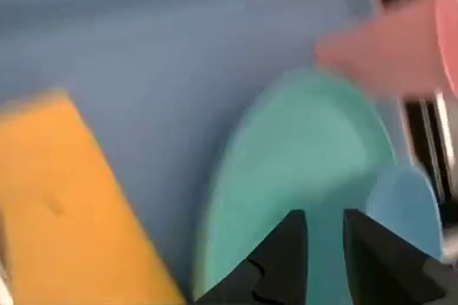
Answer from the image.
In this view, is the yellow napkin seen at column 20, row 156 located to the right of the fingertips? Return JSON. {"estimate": false}
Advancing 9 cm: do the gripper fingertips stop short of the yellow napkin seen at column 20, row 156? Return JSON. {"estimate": false}
